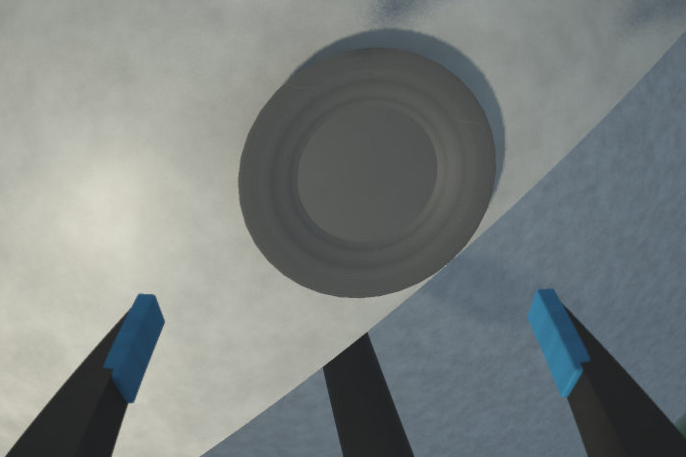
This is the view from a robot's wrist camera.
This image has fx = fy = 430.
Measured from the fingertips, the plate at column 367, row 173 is 15.4 centimeters away.
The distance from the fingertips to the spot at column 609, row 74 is 28.3 centimeters.
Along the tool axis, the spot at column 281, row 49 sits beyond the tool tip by 15.5 centimeters.
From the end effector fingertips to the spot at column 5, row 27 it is 25.4 centimeters.
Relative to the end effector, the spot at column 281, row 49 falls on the left.
